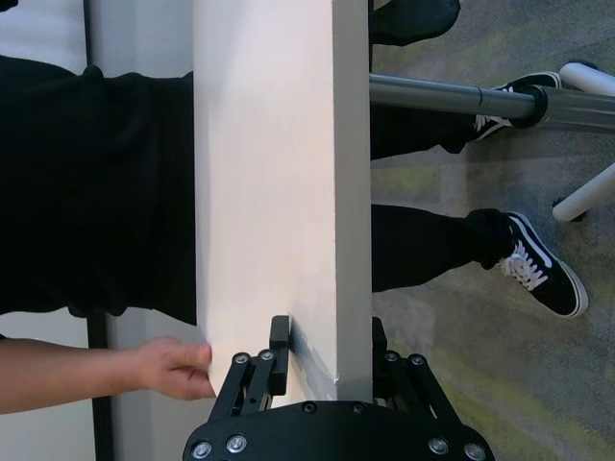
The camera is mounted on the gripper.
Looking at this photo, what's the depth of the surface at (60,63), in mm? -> 1075
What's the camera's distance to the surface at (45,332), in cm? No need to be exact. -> 115
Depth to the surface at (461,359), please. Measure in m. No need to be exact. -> 1.14
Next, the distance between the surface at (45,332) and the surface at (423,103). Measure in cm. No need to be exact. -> 127
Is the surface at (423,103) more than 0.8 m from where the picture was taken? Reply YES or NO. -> NO
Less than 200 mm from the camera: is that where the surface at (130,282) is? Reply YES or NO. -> NO
